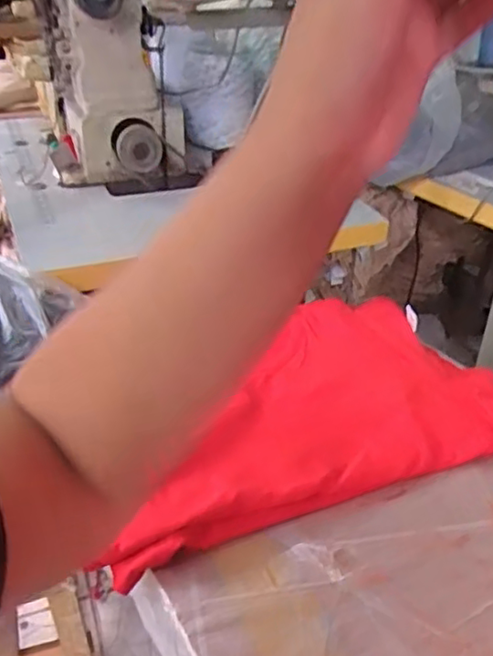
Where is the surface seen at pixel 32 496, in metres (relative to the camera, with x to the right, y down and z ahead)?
(-0.106, 0.085, 0.303)

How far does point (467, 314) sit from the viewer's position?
2018 mm

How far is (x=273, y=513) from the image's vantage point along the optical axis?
0.584 metres

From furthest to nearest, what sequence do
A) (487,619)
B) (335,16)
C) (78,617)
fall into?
(78,617) → (487,619) → (335,16)

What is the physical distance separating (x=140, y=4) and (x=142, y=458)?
2.698 feet

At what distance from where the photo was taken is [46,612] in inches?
45.83

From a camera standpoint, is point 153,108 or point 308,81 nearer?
point 308,81

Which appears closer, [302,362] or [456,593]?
[456,593]

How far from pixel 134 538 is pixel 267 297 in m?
0.350

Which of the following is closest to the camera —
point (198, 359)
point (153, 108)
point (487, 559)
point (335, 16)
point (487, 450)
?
point (335, 16)

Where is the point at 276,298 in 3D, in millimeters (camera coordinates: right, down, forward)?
(13, -11, 260)

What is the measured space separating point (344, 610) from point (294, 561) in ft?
0.213

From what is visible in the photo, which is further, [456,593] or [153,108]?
[153,108]

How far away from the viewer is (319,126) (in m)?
0.226

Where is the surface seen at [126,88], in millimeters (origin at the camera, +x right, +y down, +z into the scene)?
(-178, -354, 980)

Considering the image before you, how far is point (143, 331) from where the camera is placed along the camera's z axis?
0.926ft

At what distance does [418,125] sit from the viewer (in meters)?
1.106

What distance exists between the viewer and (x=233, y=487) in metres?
0.578

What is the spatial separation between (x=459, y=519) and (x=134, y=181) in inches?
29.17

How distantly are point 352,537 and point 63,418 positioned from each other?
36.9 centimetres

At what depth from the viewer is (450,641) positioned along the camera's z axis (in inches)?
18.78

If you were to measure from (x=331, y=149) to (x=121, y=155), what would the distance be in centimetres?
85.2

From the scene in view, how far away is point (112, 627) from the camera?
1.163 m
